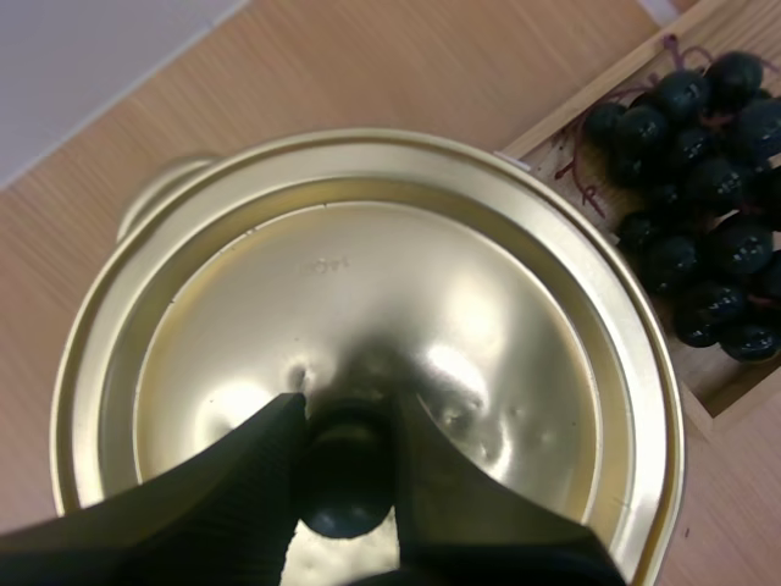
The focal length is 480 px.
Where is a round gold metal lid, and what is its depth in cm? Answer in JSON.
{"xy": [359, 263], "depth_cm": 13.8}
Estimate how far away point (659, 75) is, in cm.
23.2
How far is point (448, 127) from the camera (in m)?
0.24
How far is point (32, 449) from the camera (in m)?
0.24
